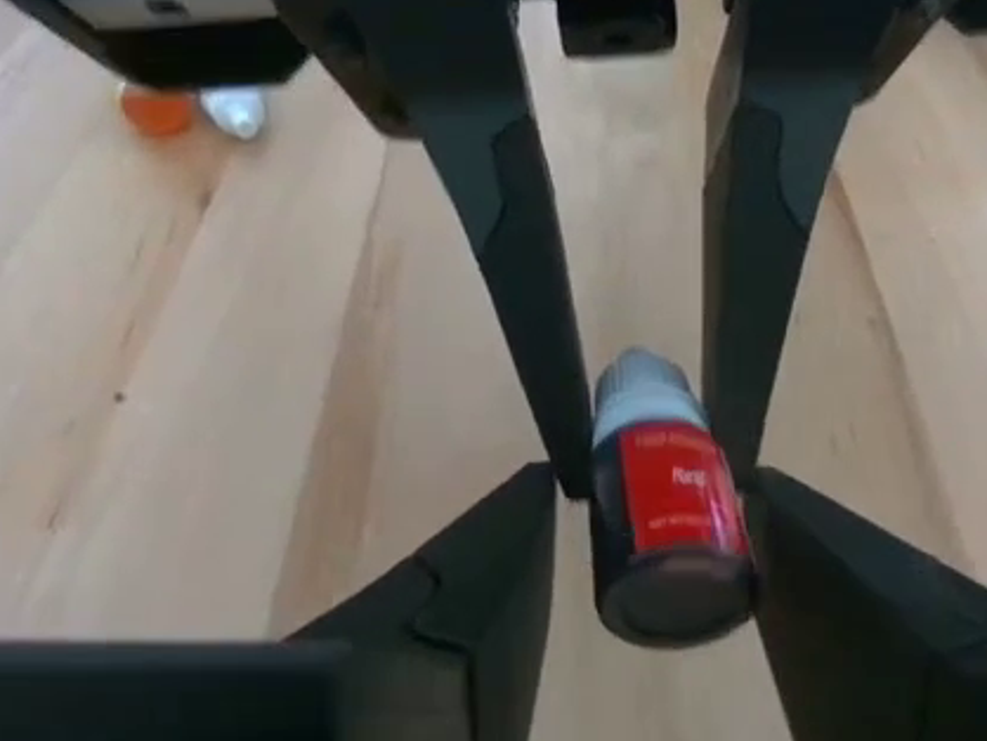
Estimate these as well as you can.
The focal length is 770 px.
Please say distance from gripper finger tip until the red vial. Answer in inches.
Approximately 0.9 in.
